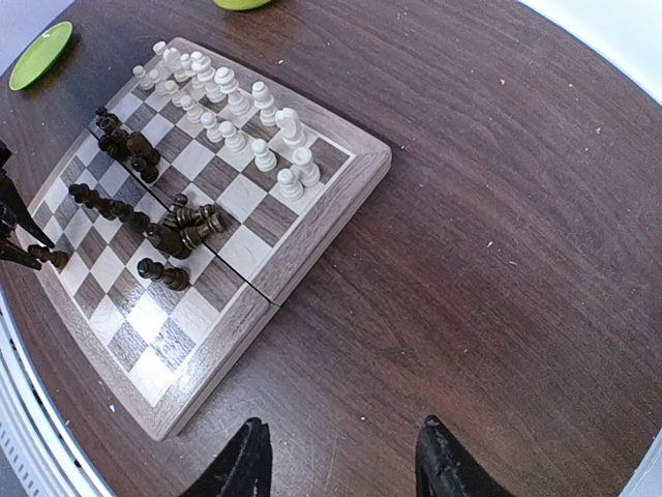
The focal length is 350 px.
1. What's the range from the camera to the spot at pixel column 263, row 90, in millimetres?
About 235 millimetres.
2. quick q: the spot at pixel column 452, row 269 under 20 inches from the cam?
Yes
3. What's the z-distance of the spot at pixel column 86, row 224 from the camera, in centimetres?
26.4 centimetres.
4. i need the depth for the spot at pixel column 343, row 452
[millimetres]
About 222 millimetres.
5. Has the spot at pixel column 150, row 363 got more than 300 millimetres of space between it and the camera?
No
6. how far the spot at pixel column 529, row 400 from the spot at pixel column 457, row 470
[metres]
Approximately 0.207 metres.
